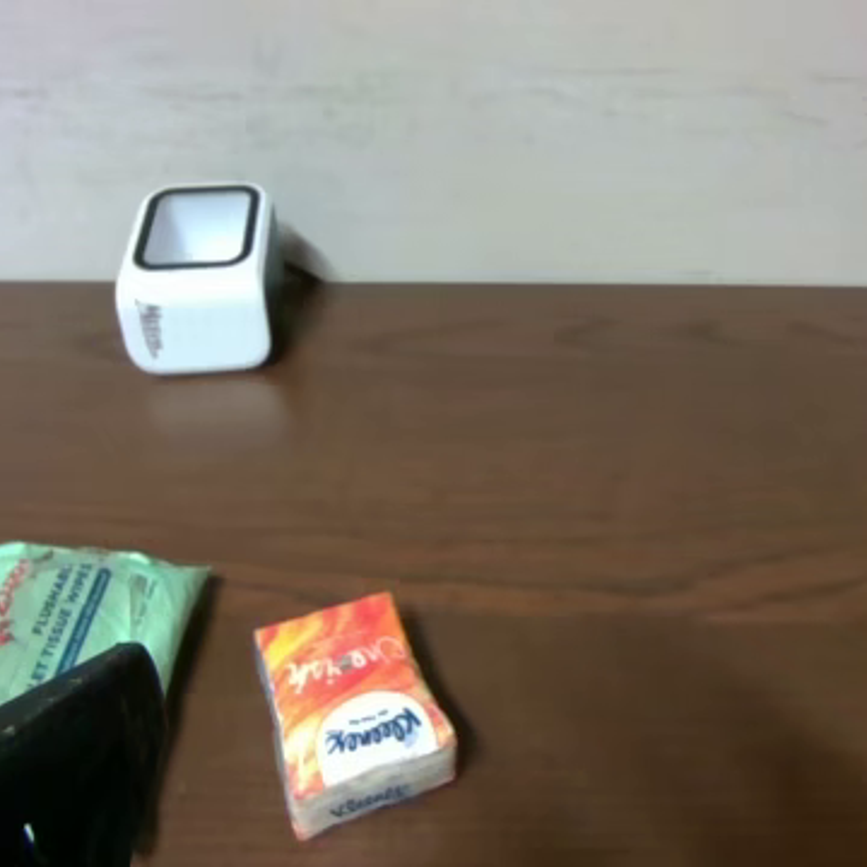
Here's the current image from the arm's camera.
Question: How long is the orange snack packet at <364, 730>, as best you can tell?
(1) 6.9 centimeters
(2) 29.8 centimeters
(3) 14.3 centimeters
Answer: (1)

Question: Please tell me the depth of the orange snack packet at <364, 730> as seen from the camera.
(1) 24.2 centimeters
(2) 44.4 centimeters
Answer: (1)

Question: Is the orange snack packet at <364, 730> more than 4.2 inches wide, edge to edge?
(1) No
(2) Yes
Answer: (1)

